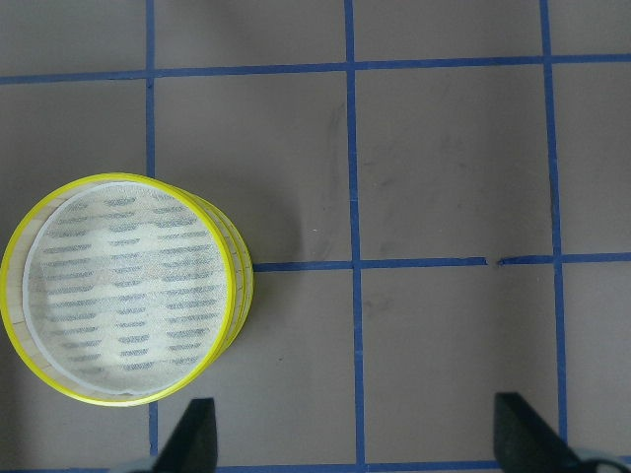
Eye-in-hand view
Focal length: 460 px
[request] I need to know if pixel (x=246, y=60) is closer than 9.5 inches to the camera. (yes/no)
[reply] no
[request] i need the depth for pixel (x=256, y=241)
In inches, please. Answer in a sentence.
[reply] Judging by eye, pixel (x=256, y=241) is 21 inches from the camera.
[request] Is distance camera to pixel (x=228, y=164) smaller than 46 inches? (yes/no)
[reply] yes
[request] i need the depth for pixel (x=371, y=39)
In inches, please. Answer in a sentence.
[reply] In camera coordinates, pixel (x=371, y=39) has a depth of 21 inches.
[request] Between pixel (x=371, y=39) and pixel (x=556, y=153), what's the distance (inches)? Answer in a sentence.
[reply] From pixel (x=371, y=39) to pixel (x=556, y=153) it is 10 inches.
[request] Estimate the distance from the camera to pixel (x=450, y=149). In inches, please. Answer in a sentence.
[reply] In this image, the depth of pixel (x=450, y=149) is roughly 21 inches.
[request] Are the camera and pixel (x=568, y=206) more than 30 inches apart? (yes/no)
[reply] no
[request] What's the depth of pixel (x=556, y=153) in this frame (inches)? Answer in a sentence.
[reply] The depth of pixel (x=556, y=153) is 21 inches.
